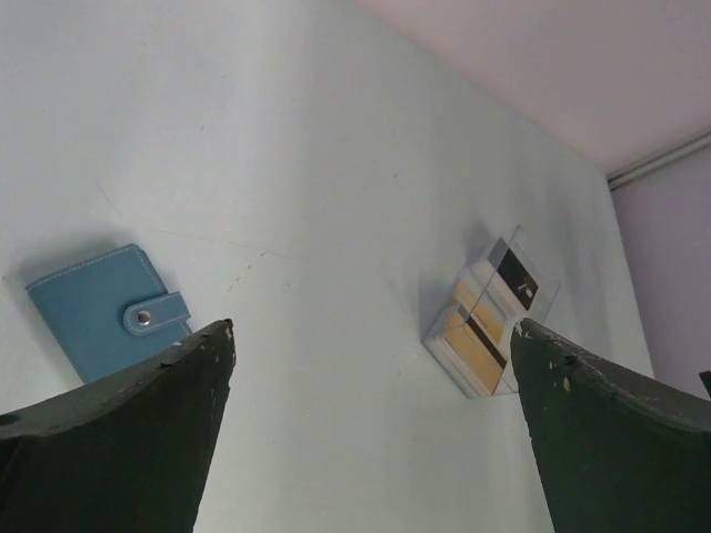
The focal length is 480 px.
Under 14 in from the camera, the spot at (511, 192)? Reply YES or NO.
NO.
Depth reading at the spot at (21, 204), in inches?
Around 13 in.
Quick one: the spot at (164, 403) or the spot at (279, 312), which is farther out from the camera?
The spot at (279, 312).
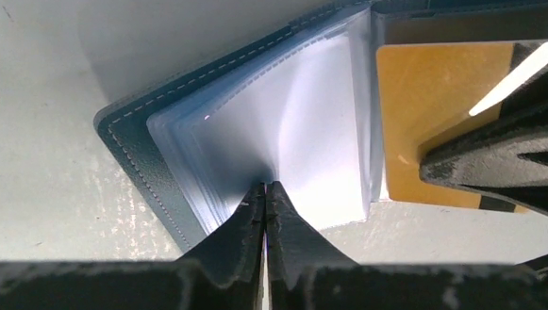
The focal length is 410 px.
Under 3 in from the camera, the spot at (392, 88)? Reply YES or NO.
NO.
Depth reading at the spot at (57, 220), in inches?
Around 5 in.
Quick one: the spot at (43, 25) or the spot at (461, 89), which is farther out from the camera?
The spot at (461, 89).
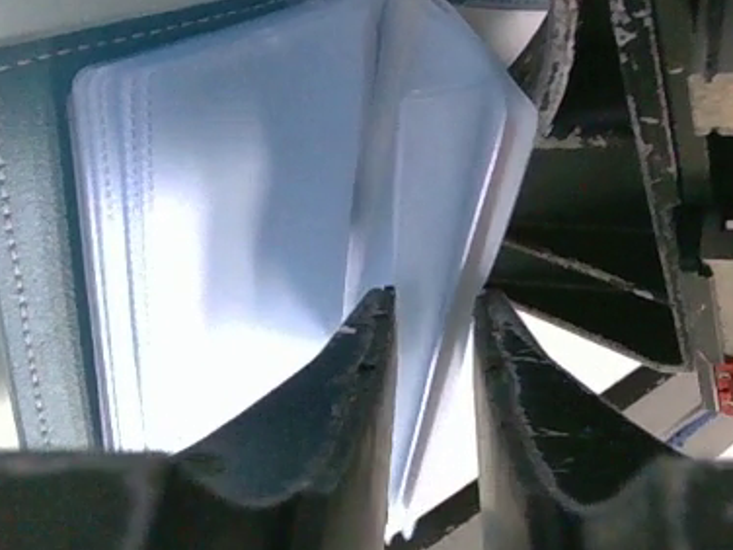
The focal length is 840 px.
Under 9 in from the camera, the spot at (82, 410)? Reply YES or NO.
YES.
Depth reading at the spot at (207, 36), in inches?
Around 6 in.
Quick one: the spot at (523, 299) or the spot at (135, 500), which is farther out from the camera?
The spot at (523, 299).
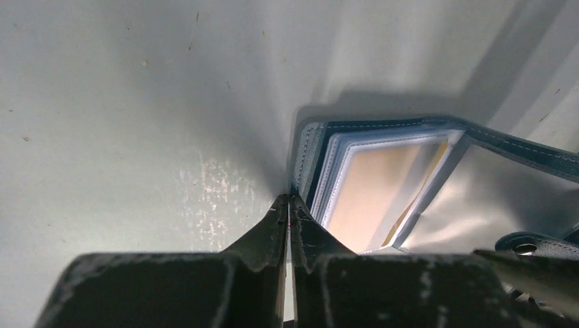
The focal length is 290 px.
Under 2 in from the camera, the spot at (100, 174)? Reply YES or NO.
NO.
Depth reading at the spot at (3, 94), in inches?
Around 3 in.
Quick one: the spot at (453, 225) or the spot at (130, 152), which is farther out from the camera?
The spot at (453, 225).
